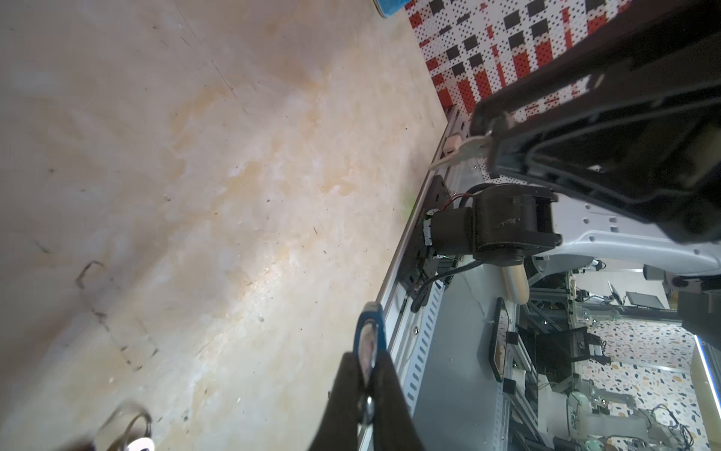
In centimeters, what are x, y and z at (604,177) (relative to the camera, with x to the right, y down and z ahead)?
(9.7, -1.7, 10.3)

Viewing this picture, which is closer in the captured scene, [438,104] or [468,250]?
[468,250]

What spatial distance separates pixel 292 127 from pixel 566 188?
0.200 m

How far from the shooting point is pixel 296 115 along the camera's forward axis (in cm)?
22.8

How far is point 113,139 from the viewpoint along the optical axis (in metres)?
0.136

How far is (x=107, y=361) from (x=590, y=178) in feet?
0.774

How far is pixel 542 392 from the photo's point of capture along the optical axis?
781mm

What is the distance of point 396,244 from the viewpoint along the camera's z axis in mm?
329

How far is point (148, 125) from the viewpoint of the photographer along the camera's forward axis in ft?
0.484

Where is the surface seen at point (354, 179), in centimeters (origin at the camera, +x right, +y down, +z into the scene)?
(-1.3, -4.5, 27.9)

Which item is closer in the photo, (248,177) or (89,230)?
(89,230)

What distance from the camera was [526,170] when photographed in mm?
103

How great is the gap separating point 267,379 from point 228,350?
0.039 metres

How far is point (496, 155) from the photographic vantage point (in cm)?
9.8

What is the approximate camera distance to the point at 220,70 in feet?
0.593

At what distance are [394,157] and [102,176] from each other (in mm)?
283

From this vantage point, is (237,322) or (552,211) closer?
(237,322)

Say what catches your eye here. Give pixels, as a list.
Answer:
- key (462, 151)
